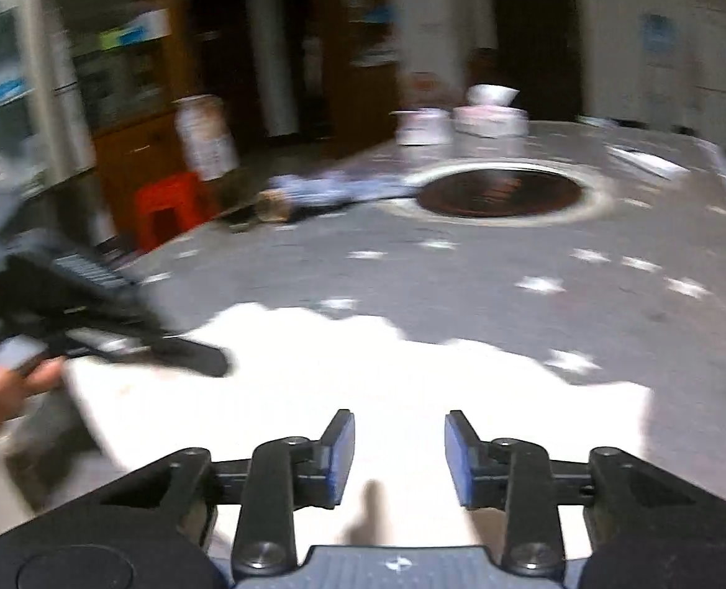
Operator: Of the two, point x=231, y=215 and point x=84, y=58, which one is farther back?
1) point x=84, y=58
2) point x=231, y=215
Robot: 1
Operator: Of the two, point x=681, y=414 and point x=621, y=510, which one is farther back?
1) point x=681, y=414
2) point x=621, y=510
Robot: 1
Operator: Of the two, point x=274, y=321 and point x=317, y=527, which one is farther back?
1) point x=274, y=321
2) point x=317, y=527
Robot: 1
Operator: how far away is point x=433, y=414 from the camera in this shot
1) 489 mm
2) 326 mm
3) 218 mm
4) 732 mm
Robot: 3
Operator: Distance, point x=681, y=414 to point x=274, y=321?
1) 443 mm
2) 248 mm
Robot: 2
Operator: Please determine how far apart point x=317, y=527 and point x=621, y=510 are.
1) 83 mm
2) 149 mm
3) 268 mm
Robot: 2
